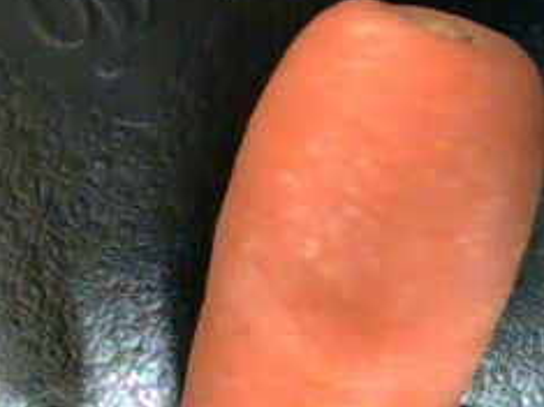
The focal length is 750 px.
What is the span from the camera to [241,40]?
87 millimetres

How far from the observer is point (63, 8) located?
85 mm

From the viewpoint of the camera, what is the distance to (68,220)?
9.4 centimetres

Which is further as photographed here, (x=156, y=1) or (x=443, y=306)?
(x=156, y=1)

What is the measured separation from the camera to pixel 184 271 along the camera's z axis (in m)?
0.096

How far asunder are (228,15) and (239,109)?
11 mm

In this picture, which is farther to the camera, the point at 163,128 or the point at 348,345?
the point at 163,128

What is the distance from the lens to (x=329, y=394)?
0.068 meters

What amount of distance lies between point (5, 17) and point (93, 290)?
35 mm

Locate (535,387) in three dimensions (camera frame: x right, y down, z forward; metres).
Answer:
(0.036, 0.025, 0.104)

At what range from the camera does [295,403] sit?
0.069m

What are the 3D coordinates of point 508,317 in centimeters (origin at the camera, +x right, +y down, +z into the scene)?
(3.1, 1.5, 10.0)

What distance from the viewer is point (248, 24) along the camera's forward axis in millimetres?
87

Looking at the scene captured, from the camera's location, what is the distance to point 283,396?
0.227 feet

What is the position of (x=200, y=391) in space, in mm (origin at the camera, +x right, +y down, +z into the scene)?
(-7, 19, 77)

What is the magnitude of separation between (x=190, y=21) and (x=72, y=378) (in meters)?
0.050

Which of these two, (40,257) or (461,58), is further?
(40,257)

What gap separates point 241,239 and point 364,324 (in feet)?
0.044

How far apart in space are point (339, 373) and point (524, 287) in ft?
0.137

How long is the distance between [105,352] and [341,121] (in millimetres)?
54

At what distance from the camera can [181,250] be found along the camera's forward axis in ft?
0.313
